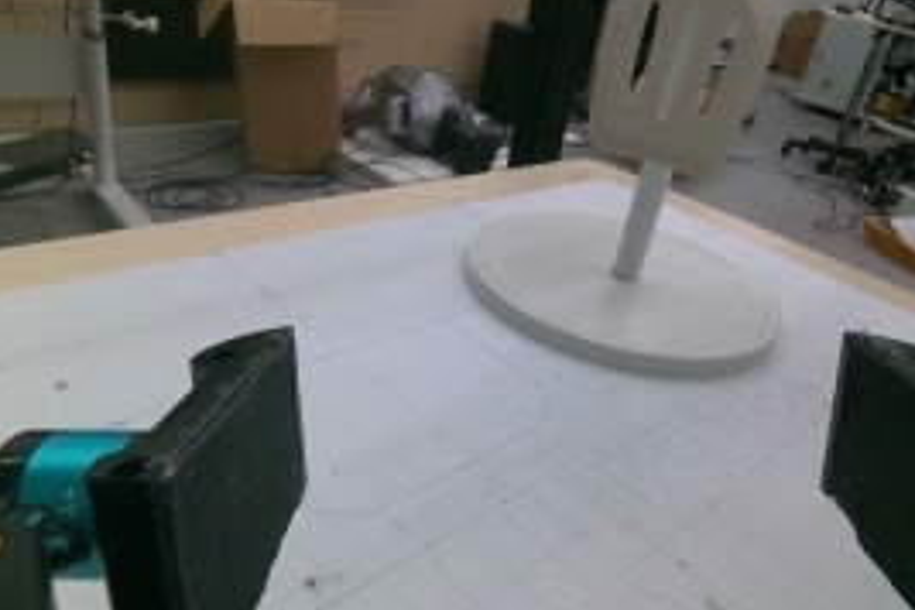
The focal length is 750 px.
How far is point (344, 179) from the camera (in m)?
2.403
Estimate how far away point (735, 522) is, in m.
0.317
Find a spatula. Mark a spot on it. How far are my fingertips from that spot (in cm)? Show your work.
Where the fingertips would meet: pixel (557, 388), depth: about 11.4 cm
Spatula: pixel (673, 111), depth: about 42.6 cm
Ahead = object depth - fingertip depth = 42.6 - 11.4 = 31.2 cm
Right of the fingertips: about 9.3 cm
Down from the fingertips: about -13.8 cm
Straight-line distance = sqrt(ahead^2 + right^2 + down^2) = sqrt(31.2^2 + 9.3^2 + (-13.8)^2) = 35.4 cm
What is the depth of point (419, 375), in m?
0.374
